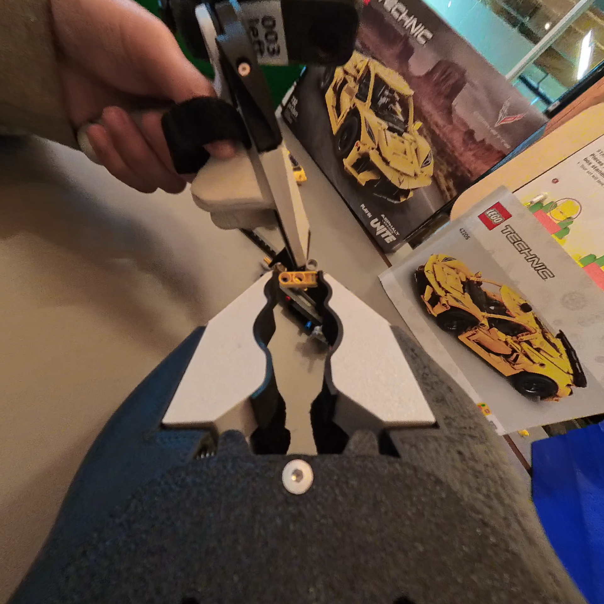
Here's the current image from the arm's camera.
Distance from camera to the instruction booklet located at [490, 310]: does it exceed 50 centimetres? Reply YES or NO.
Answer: NO
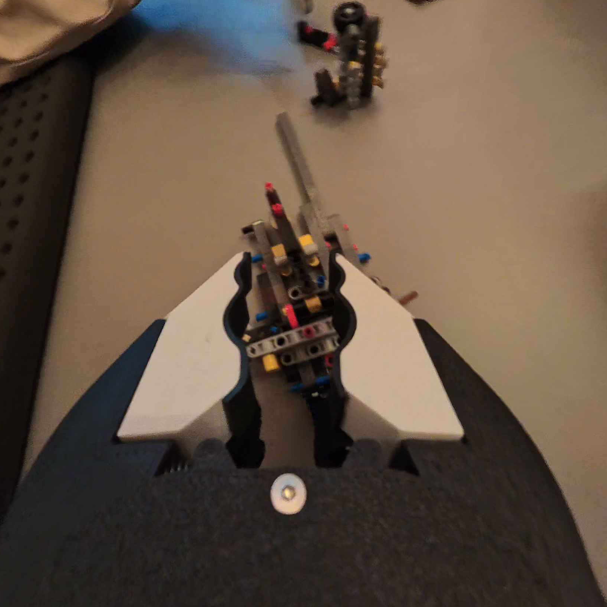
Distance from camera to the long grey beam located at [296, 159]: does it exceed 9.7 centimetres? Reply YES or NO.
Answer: YES
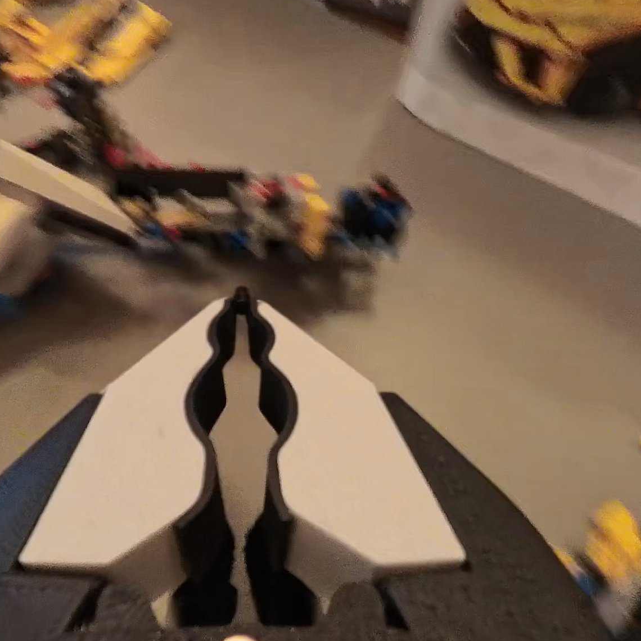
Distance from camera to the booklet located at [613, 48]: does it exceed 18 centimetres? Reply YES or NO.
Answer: YES
